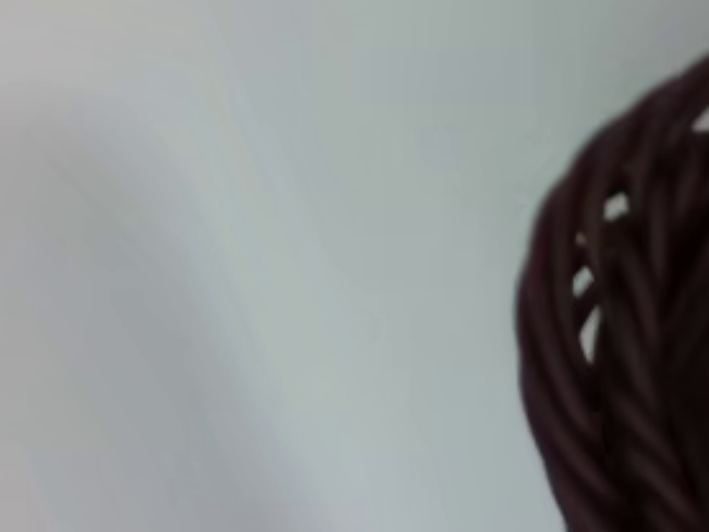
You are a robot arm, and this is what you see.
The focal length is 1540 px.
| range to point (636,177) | 18.7 cm. |
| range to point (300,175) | 29.0 cm. |
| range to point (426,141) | 28.6 cm. |
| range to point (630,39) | 28.1 cm. |
